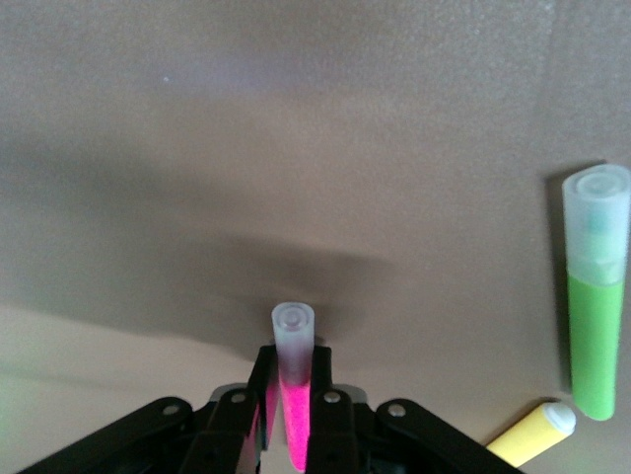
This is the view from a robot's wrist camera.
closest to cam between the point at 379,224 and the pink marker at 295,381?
point at 379,224
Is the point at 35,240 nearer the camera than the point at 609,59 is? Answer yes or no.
No.
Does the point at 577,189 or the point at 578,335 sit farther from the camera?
point at 578,335
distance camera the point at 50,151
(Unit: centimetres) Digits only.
10.4
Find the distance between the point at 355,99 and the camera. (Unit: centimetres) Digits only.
9.3
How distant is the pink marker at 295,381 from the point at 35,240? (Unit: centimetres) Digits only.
10.5
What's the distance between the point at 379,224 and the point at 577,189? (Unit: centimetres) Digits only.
5.4
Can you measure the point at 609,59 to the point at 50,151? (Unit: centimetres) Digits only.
14.1
